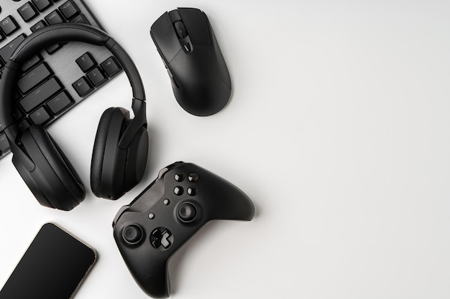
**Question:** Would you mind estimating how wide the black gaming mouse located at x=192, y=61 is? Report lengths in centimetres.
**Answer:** 6.1 cm

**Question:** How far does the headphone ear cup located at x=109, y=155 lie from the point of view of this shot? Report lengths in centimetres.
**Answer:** 68.5 cm

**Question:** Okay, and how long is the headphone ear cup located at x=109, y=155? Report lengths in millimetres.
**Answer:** 95 mm

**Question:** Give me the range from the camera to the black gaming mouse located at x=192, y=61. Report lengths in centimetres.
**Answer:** 71.0 cm

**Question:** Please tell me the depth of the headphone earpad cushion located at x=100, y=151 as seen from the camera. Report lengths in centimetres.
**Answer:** 68.7 cm

